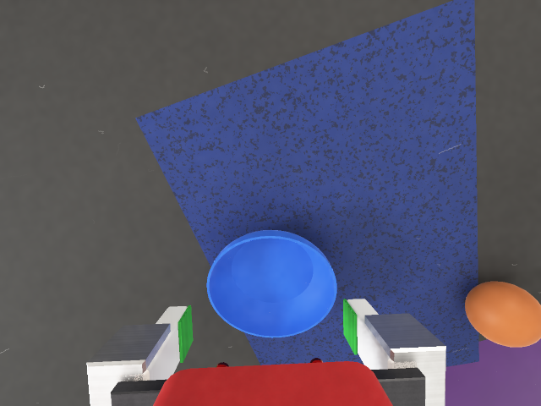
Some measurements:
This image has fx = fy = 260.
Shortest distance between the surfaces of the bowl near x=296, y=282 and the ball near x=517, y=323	0.133m
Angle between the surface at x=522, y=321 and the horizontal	35°
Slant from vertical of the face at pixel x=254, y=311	40°
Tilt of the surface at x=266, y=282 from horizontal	0°
